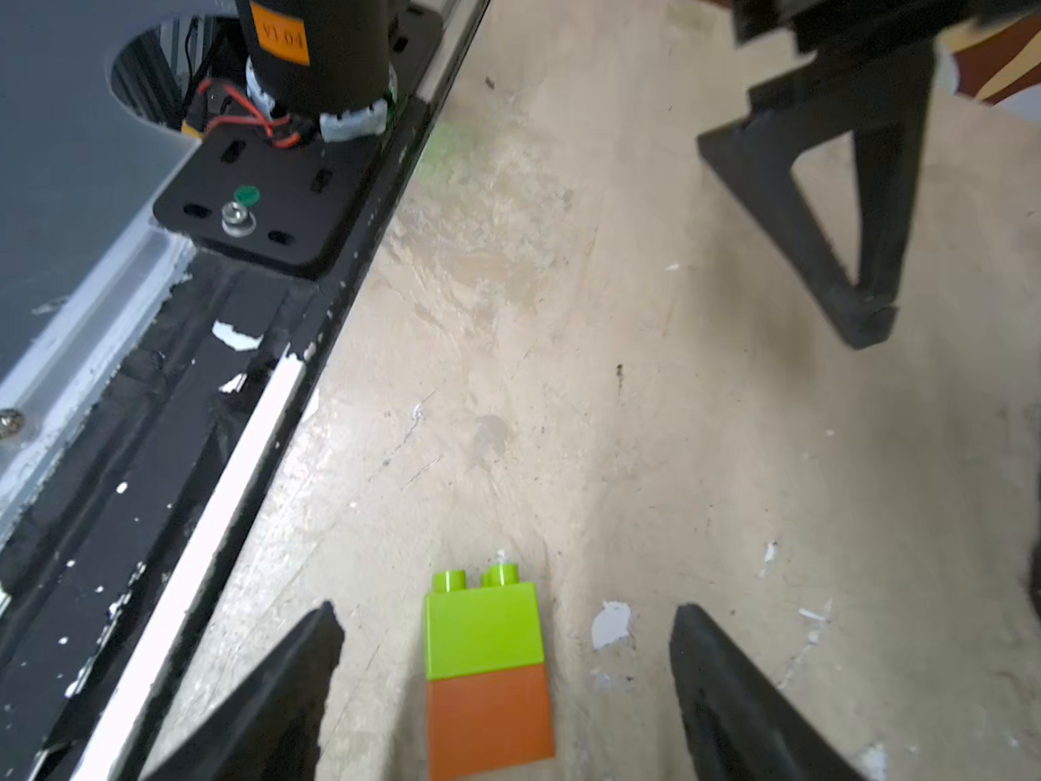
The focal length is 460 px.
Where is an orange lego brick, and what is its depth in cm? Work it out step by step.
Pixel: (488, 711)
Opposite edges: (428, 732), (550, 713)
Apparent span = √((550 - 428)² + (732 - 713)²) = 123 px
True span ≈ 3.2 cm
Distance from the camera = focal length · true span / apparent span = 460 · 3.2 / 123 = 12.0 cm
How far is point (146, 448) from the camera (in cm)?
15.5
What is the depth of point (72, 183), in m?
0.19
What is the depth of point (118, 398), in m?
0.16
